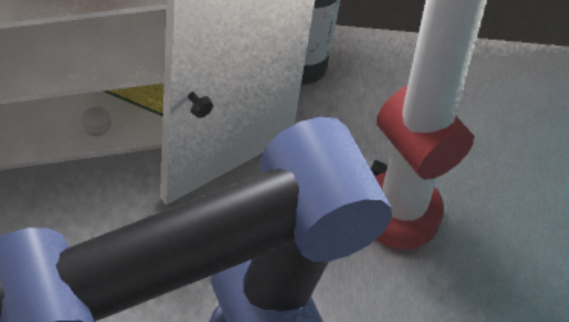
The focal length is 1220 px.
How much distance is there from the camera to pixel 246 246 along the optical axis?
1.170 meters

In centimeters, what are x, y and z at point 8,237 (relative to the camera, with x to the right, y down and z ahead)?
(-26.1, 7.2, 114.0)

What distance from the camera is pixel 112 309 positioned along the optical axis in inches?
45.20

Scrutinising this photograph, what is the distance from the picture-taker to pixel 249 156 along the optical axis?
160.0cm

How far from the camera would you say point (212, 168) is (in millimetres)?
1560

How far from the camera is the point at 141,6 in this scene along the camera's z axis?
1391mm

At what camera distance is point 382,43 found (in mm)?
1766

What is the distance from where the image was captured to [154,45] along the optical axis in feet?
5.031

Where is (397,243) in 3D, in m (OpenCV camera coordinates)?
(0.140, 0.102, 1.534)

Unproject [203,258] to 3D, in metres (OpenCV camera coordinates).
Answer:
(-0.077, 0.093, 1.158)

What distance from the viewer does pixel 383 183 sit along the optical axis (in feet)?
5.037

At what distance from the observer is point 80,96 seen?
5.374 ft
